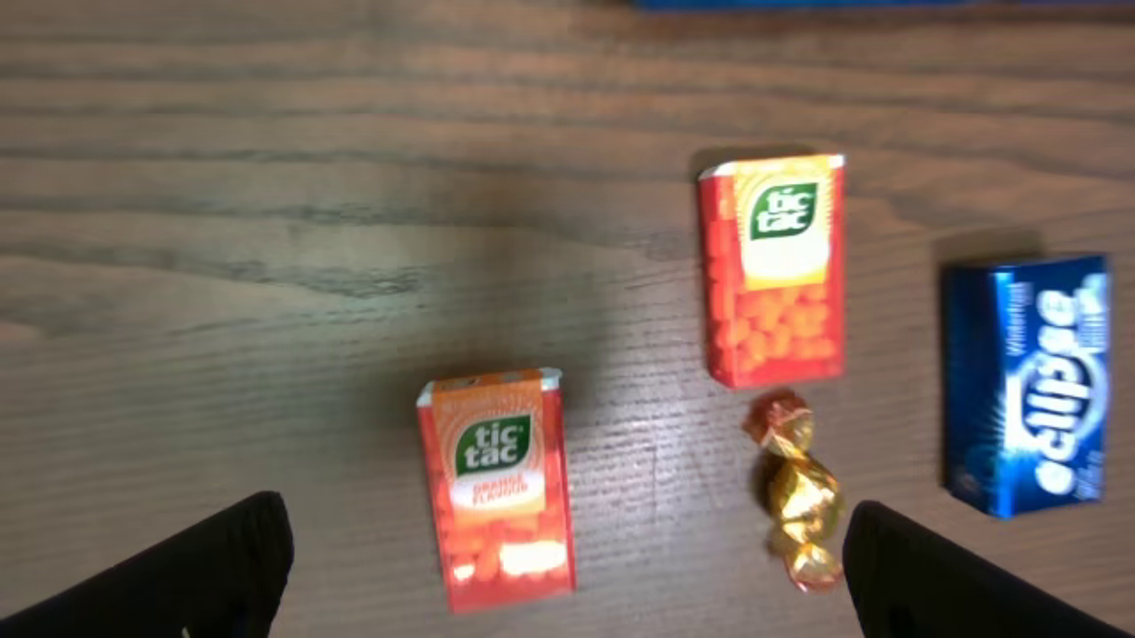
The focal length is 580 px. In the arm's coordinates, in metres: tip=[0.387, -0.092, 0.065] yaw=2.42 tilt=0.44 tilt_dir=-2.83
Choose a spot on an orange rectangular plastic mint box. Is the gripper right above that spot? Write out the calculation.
Orange rectangular plastic mint box: pixel (499, 488)
Spot straight below the gripper: (517, 432)
Error right in the image ≈ -0.005 m
Error up in the image ≈ -0.015 m
Image right, in the arm's axes = (cos(yaw), sin(yaw)) = (cos(2.42), sin(2.42)) = (-0.751, 0.661)
Image up, in the arm's axes = (-sin(yaw), cos(yaw)) = (-0.661, -0.751)
Move = error right · image right + error up · image up = -0.005 · (-0.751, 0.661) + (-0.015) · (-0.661, -0.751) = (0.014, 0.008) m
Goal = tip + move = (0.387, -0.092) + (0.014, 0.008) = (0.401, -0.084) m
Distance to move = √(0.014² + 0.008²) = 0.016 m
Lined up (within 0.02 m)? 0.016 < 0.02, so yes
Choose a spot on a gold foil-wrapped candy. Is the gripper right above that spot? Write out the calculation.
Gold foil-wrapped candy: pixel (797, 497)
Spot straight below the gripper: (517, 432)
Error right in the image ≈ 0.084 m
Error up in the image ≈ -0.024 m
Image right, in the arm's axes = (cos(yaw), sin(yaw)) = (cos(2.42), sin(2.42)) = (-0.751, 0.661)
Image up, in the arm's axes = (-sin(yaw), cos(yaw)) = (-0.661, -0.751)
Move = error right · image right + error up · image up = 0.084 · (-0.751, 0.661) + (-0.024) · (-0.661, -0.751) = (-0.047, 0.074) m
Goal = tip + move = (0.387, -0.092) + (-0.047, 0.074) = (0.340, -0.018) m
Distance to move = √((-0.047)² + 0.074²) = 0.088 m
Lined up (within 0.02 m)? 0.088 ≥ 0.02, so no
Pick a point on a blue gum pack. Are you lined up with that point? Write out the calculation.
Blue gum pack: pixel (1027, 380)
Spot straight below the gripper: (517, 432)
Error right in the image ≈ 0.150 m
Error up in the image ≈ 0.012 m
Image right, in the arm's axes = (cos(yaw), sin(yaw)) = (cos(2.42), sin(2.42)) = (-0.751, 0.661)
Image up, in the arm's axes = (-sin(yaw), cos(yaw)) = (-0.661, -0.751)
Move = error right · image right + error up · image up = 0.150 · (-0.751, 0.661) + 0.012 · (-0.661, -0.751) = (-0.121, 0.090) m
Goal = tip + move = (0.387, -0.092) + (-0.121, 0.090) = (0.266, -0.002) m
Distance to move = √((-0.121)² + 0.090²) = 0.151 m
Lined up (within 0.02 m)? 0.151 ≥ 0.02, so no
